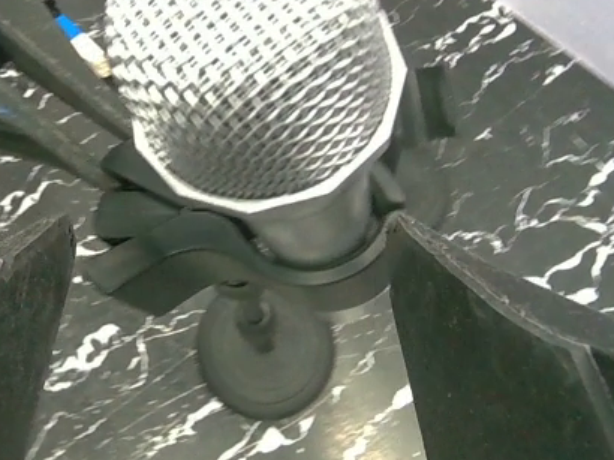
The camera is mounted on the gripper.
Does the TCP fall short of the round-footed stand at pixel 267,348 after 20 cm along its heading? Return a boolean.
False

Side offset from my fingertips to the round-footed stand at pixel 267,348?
About 3 cm to the right.

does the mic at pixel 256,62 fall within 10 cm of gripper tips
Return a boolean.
True

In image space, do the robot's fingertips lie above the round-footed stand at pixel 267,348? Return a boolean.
True.

